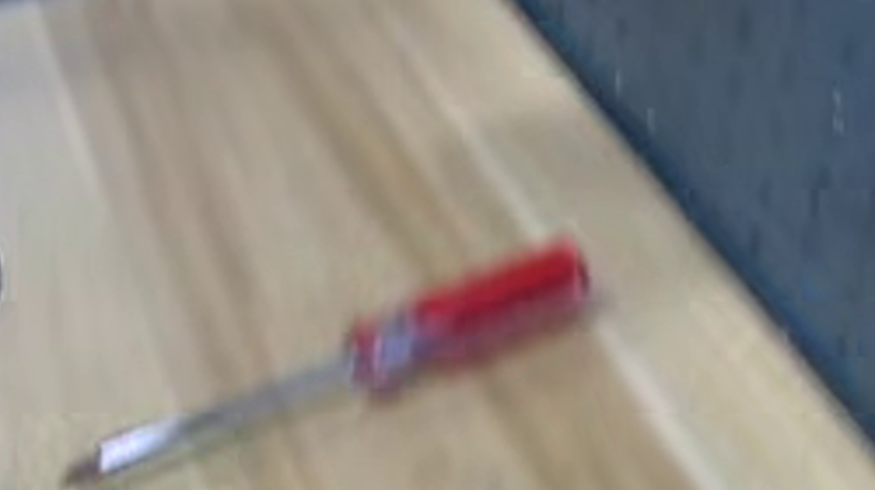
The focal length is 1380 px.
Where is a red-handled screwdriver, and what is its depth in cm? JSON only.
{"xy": [460, 323], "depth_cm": 44.3}
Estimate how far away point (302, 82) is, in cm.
56.2
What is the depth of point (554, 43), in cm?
58.0
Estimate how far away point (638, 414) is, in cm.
42.3
